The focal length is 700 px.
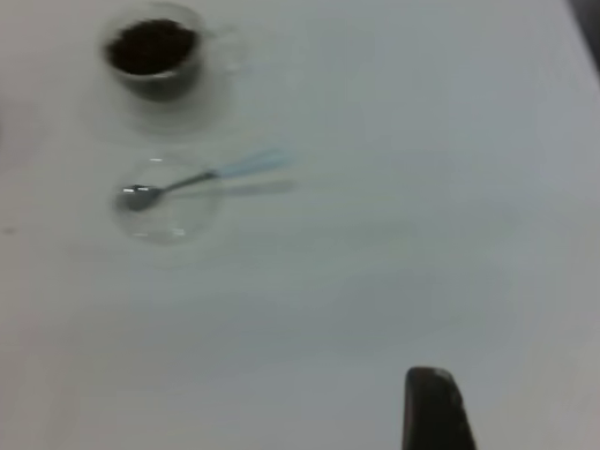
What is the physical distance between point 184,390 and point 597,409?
0.280 metres

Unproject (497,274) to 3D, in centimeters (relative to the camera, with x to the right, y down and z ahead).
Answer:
(14.7, 3.7, 52.6)

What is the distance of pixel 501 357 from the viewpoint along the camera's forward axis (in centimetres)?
49.3

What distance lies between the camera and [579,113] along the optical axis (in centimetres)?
59.9

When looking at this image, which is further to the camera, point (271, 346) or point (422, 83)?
point (422, 83)

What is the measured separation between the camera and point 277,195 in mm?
573

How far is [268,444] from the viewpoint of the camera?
472mm

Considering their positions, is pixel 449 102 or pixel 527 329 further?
pixel 449 102

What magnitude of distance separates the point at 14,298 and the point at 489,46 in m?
0.458

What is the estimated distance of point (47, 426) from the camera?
487 millimetres

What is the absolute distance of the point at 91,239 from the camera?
55.2 centimetres

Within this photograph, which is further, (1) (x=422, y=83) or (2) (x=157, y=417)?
(1) (x=422, y=83)

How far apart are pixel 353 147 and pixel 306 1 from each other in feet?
0.600

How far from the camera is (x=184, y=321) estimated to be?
1.708ft

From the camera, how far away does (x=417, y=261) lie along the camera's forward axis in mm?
535

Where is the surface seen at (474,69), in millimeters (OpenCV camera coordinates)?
(156, -139, 630)

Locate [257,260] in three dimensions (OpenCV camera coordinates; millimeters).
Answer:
(-33, 27, 543)

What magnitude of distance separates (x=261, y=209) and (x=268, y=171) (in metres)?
0.038

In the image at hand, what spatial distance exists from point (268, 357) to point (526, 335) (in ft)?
0.603

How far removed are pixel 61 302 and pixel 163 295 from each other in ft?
0.248

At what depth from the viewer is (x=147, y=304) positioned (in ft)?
1.735
